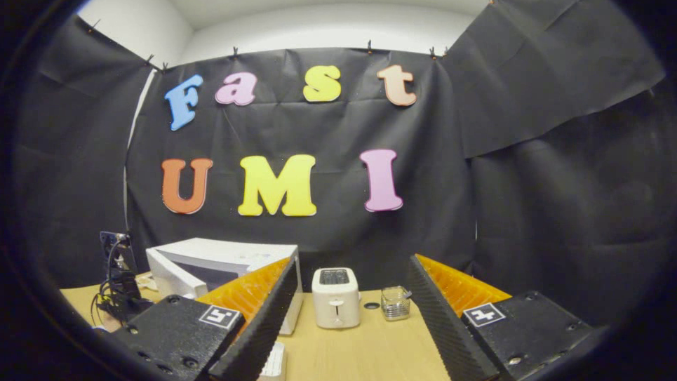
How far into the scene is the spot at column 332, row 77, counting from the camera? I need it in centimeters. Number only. 104.3
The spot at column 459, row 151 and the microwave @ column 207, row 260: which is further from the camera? spot at column 459, row 151
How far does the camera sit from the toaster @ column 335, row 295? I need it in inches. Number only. 21.2
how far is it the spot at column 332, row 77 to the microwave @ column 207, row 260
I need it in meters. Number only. 1.089
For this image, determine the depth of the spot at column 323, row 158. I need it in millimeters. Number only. 1007
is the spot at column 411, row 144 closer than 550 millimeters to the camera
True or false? false
